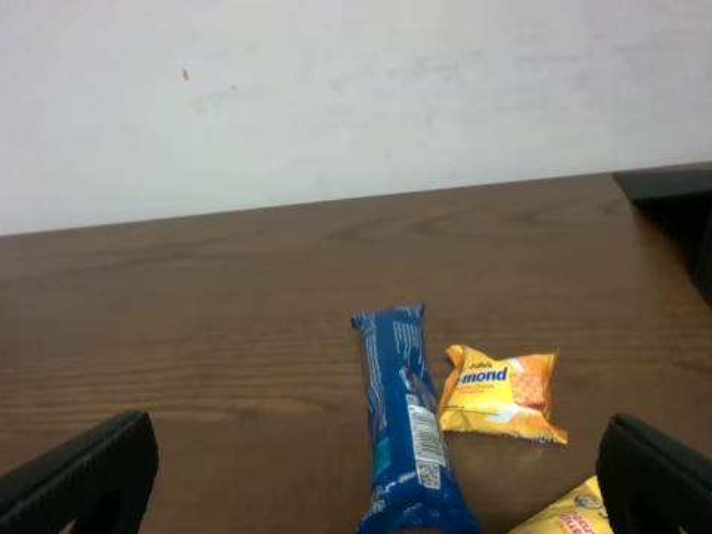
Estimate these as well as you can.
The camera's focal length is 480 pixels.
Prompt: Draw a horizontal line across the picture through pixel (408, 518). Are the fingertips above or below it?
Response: above

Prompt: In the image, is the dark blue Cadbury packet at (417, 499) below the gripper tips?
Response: yes

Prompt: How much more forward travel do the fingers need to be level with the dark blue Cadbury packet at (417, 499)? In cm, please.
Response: 8

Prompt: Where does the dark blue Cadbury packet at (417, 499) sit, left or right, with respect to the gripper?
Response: right

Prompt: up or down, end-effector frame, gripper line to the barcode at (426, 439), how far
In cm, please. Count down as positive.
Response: 11

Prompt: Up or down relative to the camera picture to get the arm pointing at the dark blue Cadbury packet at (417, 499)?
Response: down

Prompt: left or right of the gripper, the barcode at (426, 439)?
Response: right

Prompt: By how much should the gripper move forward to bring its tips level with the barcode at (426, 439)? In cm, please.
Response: 11

